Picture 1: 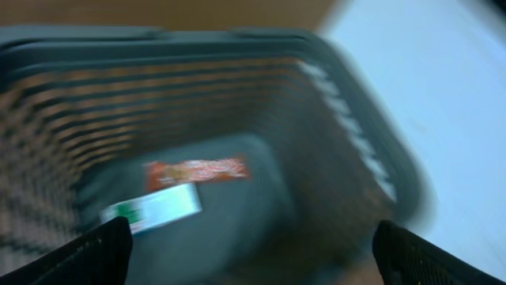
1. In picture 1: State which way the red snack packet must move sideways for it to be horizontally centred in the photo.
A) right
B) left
A)
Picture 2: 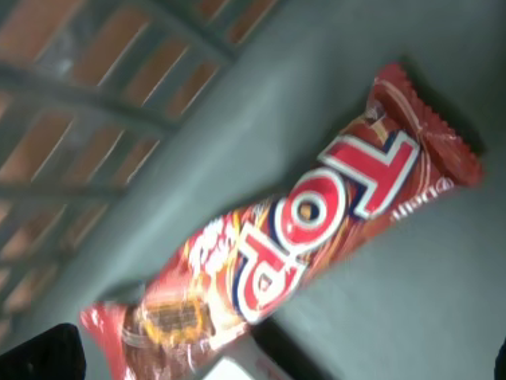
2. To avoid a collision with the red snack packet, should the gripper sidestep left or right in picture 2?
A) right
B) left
B)
